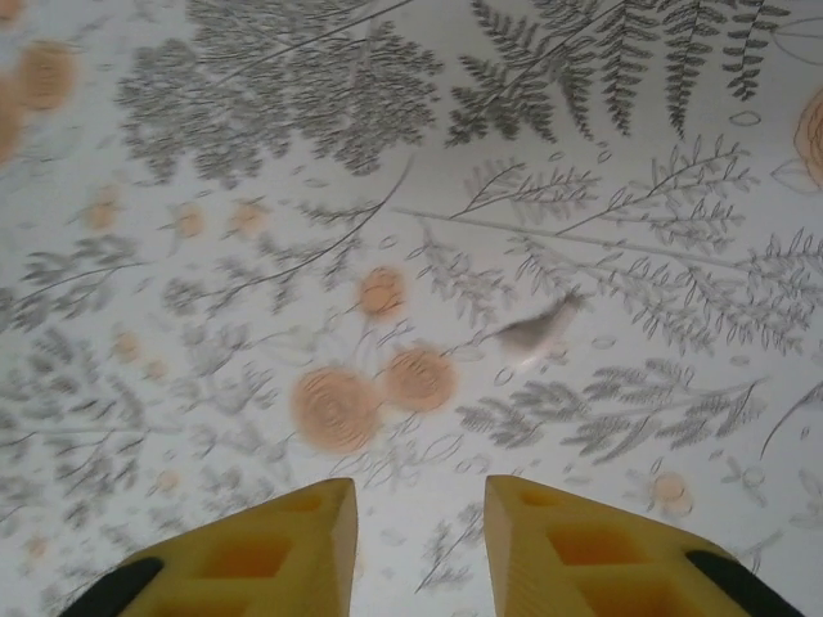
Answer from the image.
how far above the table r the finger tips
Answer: Approx. 11.1 centimeters.
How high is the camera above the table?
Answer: Approx. 19.7 centimeters.
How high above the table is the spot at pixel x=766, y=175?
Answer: Approx. 0.0 centimeters.
